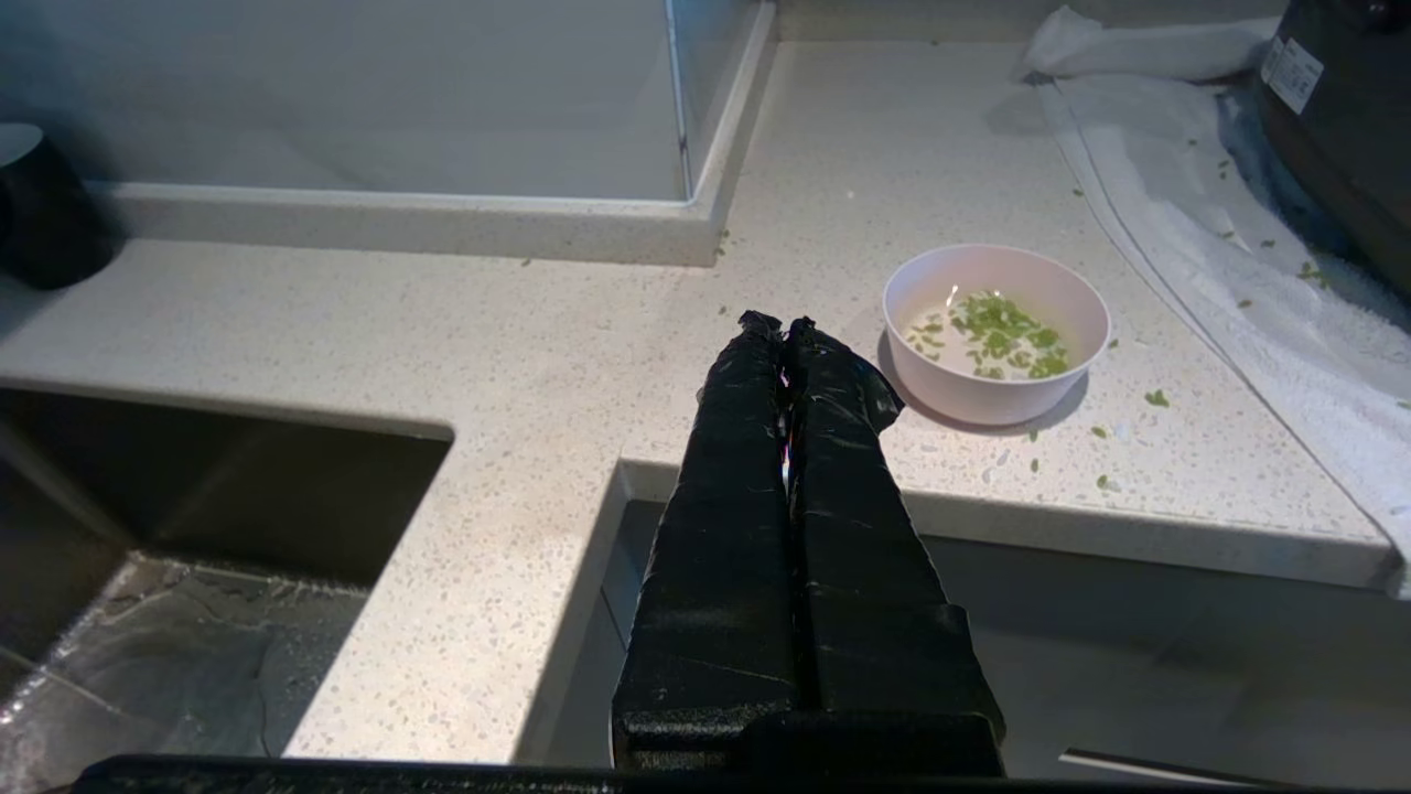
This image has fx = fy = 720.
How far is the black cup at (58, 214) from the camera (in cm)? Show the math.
Real size ≈ 10.2 cm
Endpoints: (58, 152), (58, 288)
Size in the image = 288 − 152 = 136 px
Distance = focal length × real size / size in the image = 720 × 10.2 / 136 = 54.0 cm
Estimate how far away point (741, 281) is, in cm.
49.9
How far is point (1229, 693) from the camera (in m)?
0.502
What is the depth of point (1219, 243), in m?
0.479
